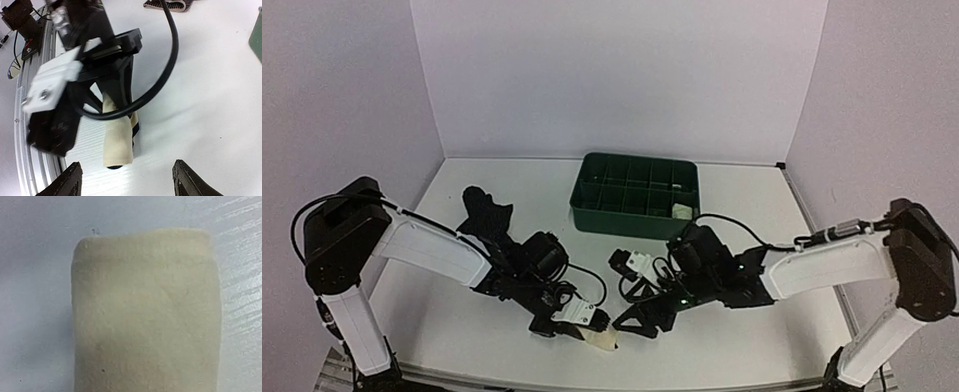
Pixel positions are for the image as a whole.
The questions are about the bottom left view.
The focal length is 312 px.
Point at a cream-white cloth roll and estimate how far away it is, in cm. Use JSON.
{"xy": [146, 365], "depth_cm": 6.9}
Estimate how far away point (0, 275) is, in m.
0.13
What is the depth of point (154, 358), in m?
0.07
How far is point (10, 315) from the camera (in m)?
0.12
